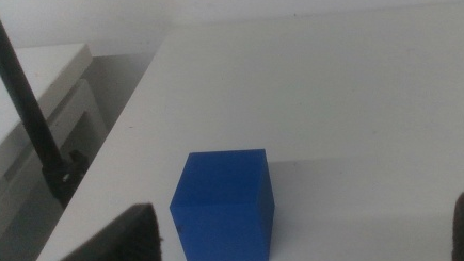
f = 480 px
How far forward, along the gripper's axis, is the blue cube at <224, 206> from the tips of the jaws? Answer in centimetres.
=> 11.6 cm
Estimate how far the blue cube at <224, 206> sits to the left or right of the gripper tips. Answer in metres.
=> left: 0.041 m
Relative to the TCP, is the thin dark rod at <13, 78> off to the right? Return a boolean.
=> false
